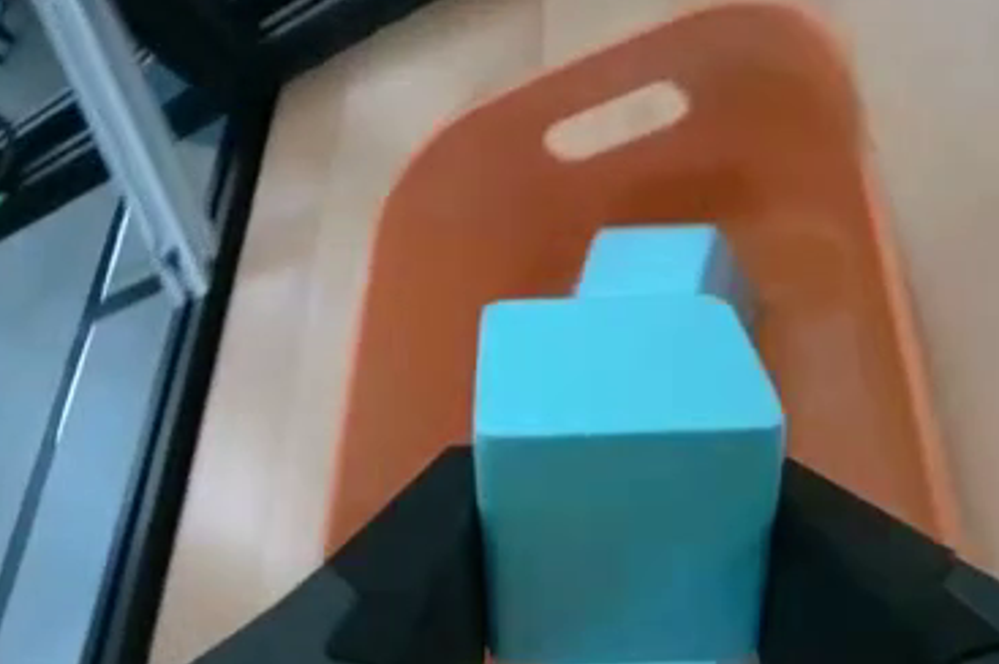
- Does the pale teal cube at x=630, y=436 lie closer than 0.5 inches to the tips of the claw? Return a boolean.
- False
